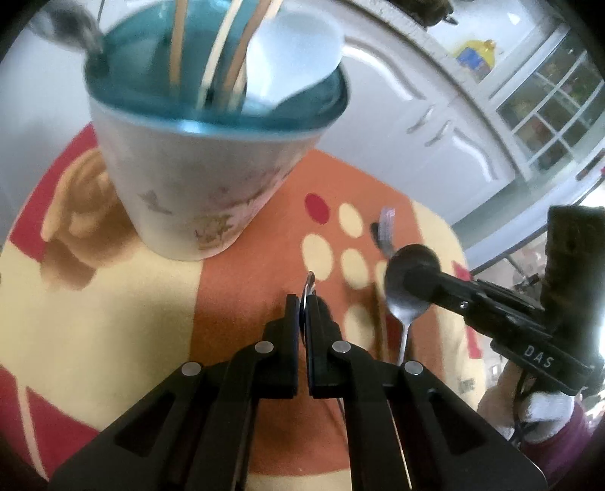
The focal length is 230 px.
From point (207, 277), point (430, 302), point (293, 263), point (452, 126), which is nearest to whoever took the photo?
point (430, 302)

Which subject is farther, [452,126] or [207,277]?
[452,126]

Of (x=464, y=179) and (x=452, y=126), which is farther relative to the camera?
(x=464, y=179)

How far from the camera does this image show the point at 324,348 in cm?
8.1

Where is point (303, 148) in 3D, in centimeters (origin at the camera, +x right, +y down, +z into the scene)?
(0.2, -3.7, 8.2)

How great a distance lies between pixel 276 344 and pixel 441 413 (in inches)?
2.55

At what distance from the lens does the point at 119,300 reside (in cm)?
11.1

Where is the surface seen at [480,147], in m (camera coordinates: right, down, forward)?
(0.536, -0.294, 0.488)

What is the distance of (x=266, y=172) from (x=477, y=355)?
381 mm

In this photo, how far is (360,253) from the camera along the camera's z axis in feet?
0.73

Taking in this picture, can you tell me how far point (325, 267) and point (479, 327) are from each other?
5.12 inches

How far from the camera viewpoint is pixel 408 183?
65.6cm

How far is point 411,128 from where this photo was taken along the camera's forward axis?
48.9 cm

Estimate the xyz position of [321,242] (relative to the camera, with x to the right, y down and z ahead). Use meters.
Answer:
(0.020, -0.004, 0.207)

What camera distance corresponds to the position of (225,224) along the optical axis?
11.0 cm

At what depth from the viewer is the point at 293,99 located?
10.6 cm

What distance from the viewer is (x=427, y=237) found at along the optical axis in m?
0.31

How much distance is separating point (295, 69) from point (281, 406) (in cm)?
20.3

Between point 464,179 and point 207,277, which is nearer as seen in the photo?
point 207,277

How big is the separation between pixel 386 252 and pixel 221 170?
0.695ft

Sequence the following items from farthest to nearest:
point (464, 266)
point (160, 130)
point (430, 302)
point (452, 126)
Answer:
1. point (452, 126)
2. point (464, 266)
3. point (430, 302)
4. point (160, 130)

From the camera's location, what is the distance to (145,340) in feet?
0.36

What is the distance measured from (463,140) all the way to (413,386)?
27.27 inches
